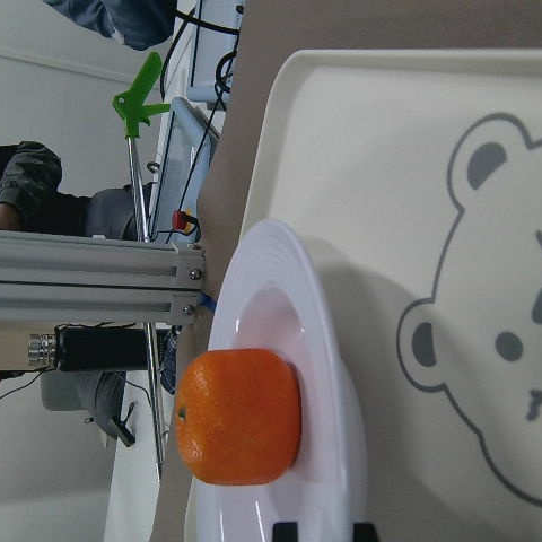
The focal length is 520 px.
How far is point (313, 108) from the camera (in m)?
0.29
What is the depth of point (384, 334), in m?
0.22
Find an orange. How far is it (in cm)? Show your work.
Position in the image: (238, 395)
Opposite edges: (237, 350), (237, 484)
Size in pixels = 484 - 350 = 134 px
True size: about 5.8 cm
Distance = focal length * true size / size in pixels = 520 * 5.8 / 134 = 22.5 cm
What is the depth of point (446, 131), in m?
0.20
